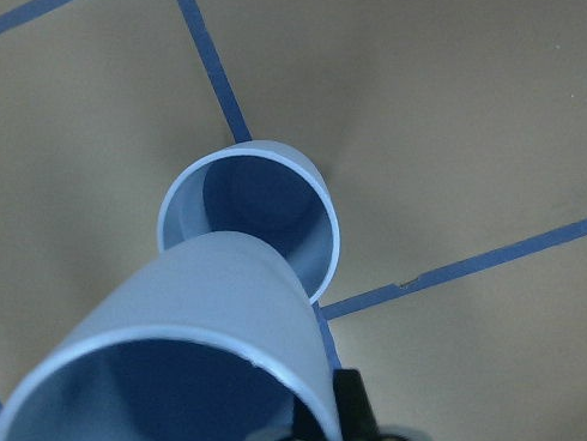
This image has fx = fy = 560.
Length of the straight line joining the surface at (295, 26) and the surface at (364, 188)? roughly 10 centimetres
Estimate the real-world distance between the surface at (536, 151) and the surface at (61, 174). roughly 29 centimetres
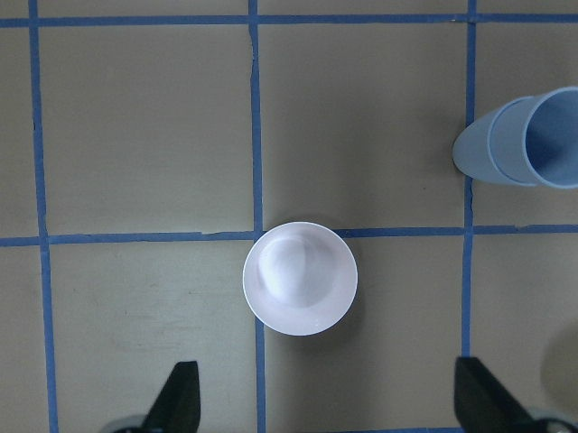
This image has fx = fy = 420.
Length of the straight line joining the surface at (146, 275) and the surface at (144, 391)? roughly 14 centimetres
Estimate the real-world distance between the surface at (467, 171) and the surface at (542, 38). roughly 18 centimetres
